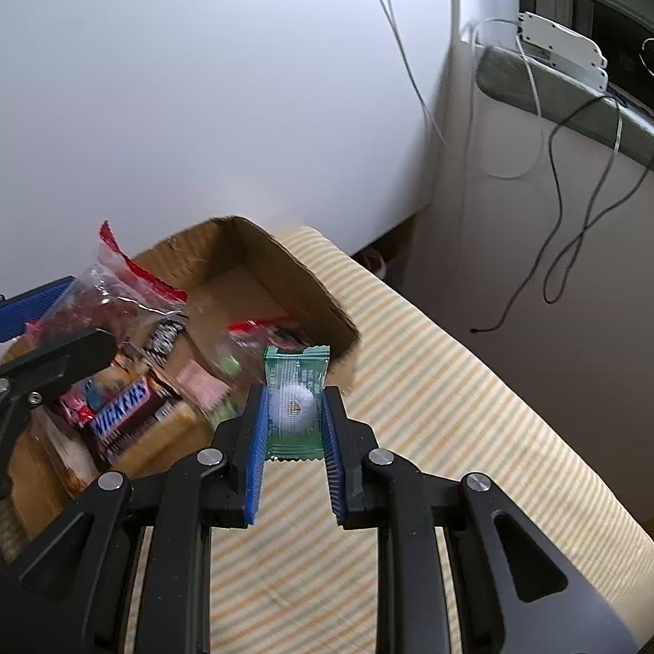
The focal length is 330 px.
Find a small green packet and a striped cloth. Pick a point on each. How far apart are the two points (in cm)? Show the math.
Small green packet: pixel (295, 376), depth ~ 12.1 cm
Striped cloth: pixel (292, 580), depth ~ 15.1 cm
Gap in the image plane ~ 14.2 cm
Depth gap = 15.1 - 12.1 = 3.0 cm
Distance = sqrt(gap in the image plane**2 + depth gap**2) = sqrt(14.2**2 + 3.0**2) = 14.5 cm
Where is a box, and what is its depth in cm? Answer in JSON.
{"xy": [236, 274], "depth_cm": 29.5}
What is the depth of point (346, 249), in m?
0.472
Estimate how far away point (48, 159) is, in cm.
15.8
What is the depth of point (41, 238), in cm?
18.8
